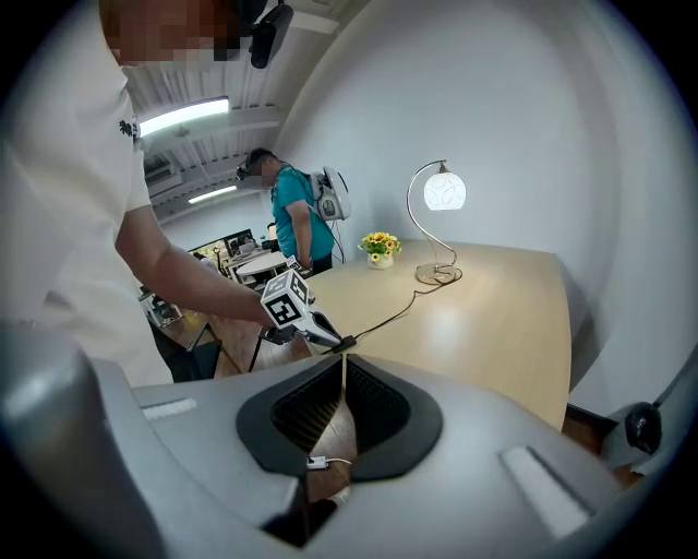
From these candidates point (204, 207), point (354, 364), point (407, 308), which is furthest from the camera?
point (204, 207)

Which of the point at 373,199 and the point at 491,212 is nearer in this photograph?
the point at 491,212

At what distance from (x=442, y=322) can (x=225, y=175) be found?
525.5cm

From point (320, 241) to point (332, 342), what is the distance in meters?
0.95

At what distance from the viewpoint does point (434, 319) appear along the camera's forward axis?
0.37 metres

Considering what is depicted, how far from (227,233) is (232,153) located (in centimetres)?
231.1

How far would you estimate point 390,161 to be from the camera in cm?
98.1

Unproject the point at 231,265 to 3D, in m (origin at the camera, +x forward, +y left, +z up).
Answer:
(2.364, 1.928, 0.166)

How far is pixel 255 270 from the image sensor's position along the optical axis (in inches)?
52.83

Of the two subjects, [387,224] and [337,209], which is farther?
[387,224]

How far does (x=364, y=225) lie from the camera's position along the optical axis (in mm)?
1463

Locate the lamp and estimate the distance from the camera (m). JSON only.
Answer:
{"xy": [444, 191], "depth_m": 0.397}

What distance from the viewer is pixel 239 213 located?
4056 millimetres

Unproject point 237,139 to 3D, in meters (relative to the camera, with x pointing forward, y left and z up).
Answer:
(2.046, 1.964, 2.390)

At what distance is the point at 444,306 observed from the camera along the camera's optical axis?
0.41m

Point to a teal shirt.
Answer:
(289, 213)

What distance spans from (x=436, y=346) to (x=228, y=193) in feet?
17.29

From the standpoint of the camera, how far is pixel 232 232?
4098 millimetres

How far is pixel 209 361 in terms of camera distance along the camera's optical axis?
0.72m
